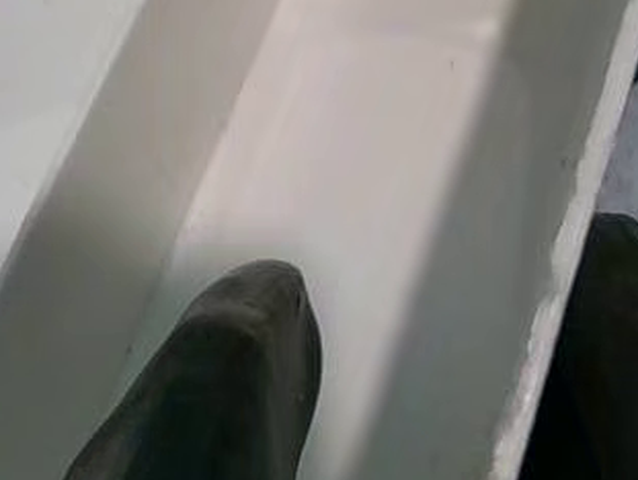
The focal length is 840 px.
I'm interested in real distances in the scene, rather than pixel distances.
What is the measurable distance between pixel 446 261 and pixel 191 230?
4.6 centimetres

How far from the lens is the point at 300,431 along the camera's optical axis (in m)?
0.092

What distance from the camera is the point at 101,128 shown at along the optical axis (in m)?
0.119

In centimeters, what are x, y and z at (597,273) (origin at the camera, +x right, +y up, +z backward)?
(3.0, -0.4, -9.0)

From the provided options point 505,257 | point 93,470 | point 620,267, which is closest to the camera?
point 93,470

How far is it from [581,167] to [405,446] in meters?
0.052

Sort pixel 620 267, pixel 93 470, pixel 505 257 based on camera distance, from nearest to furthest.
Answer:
1. pixel 93 470
2. pixel 620 267
3. pixel 505 257

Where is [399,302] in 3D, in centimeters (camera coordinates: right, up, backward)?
(1.2, -0.9, -12.5)

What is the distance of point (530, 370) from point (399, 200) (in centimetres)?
6.5

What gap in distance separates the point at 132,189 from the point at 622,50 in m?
0.077

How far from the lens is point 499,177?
0.128 m

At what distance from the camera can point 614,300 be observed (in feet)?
0.276

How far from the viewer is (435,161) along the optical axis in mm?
135

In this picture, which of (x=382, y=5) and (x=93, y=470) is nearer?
(x=93, y=470)

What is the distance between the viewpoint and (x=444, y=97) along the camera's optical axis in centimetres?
14.1

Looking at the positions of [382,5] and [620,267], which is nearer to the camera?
[620,267]

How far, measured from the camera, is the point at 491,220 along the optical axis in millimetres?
125

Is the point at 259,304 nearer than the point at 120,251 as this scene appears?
Yes

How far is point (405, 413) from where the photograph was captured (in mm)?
116

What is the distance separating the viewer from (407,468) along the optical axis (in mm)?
113

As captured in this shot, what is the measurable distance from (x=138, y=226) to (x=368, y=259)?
0.037 metres

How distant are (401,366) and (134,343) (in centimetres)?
4.6

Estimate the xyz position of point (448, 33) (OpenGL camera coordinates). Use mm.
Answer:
(23, 37, -147)
